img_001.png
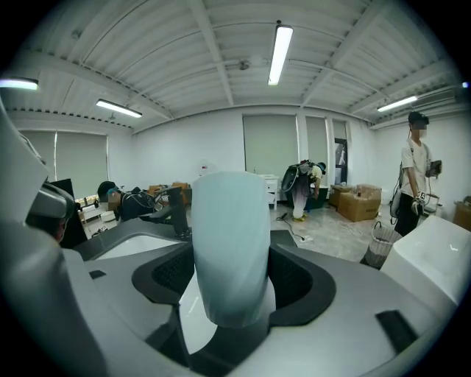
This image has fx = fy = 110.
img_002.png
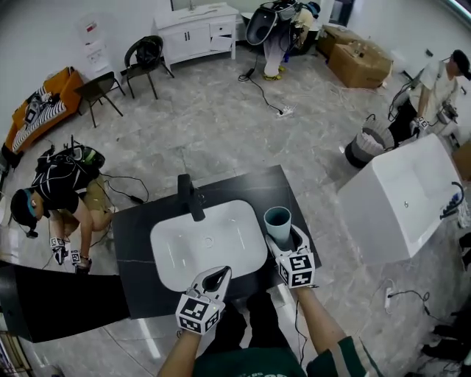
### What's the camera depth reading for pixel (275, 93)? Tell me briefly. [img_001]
Its depth is about 2.24 meters.

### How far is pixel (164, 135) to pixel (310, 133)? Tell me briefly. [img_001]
About 4.60 meters apart.

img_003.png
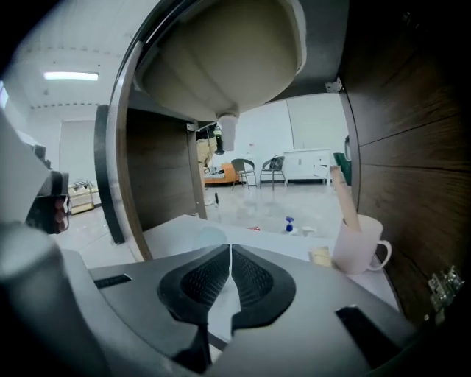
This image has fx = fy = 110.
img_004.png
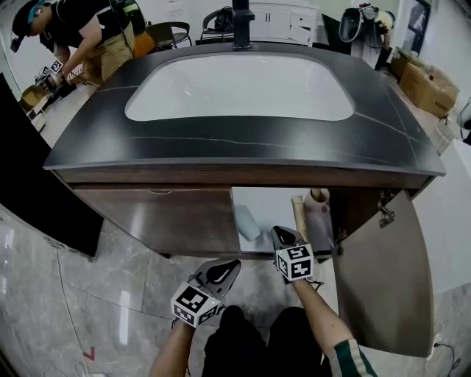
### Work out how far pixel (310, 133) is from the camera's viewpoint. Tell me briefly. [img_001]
It's about 2.71 meters away.

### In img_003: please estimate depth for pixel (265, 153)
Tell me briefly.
Roughly 3.03 meters from the viewpoint.

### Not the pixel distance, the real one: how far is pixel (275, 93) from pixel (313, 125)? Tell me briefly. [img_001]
approx 1.48 meters

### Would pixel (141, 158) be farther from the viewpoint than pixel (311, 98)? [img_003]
no

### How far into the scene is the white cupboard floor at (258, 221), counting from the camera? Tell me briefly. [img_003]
0.95 meters from the camera.

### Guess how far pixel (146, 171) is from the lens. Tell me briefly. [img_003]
Its depth is about 0.40 meters.

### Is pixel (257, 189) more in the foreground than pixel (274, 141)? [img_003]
yes

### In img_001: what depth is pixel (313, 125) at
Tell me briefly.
It's 2.66 meters away.

